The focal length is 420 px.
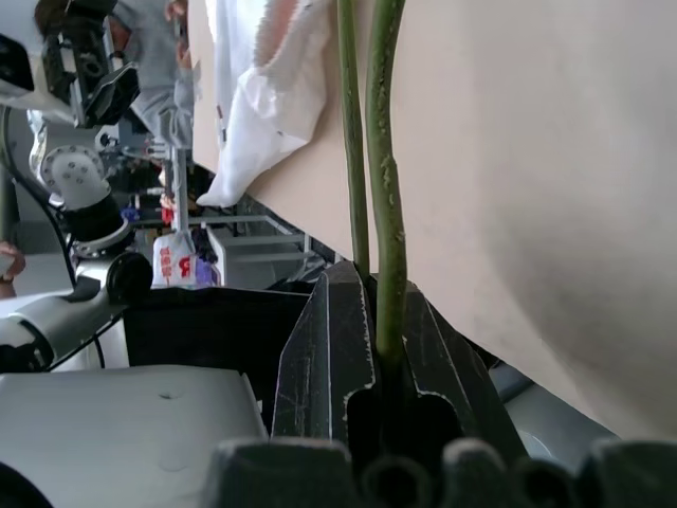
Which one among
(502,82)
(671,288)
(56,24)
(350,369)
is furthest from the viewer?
(56,24)

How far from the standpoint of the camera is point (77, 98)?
1.047ft

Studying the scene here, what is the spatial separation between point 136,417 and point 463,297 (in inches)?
9.70

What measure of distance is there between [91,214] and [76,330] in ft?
0.395

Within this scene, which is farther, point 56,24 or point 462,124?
point 56,24

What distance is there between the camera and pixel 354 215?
98 millimetres

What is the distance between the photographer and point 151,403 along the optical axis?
295 mm

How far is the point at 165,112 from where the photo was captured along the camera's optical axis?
54.82 inches

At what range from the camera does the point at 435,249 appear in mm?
150

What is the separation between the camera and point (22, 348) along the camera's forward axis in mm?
367

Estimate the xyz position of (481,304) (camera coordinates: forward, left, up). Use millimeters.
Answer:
(132, -48, -17)

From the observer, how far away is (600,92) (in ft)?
0.306

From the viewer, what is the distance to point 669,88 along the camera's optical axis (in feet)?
0.267

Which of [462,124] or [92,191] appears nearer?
[462,124]

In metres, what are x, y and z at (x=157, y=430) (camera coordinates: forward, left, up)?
(0.272, 0.116, -0.120)

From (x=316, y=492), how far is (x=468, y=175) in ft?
0.366

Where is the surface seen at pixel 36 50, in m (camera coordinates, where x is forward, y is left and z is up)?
(0.321, 0.230, 0.155)

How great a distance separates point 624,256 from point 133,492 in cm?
26.8

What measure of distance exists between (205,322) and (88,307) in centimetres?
36.6

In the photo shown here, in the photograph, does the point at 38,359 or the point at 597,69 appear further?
the point at 38,359

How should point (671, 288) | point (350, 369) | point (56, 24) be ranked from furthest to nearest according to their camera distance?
point (56, 24)
point (671, 288)
point (350, 369)

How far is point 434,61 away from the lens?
0.142m
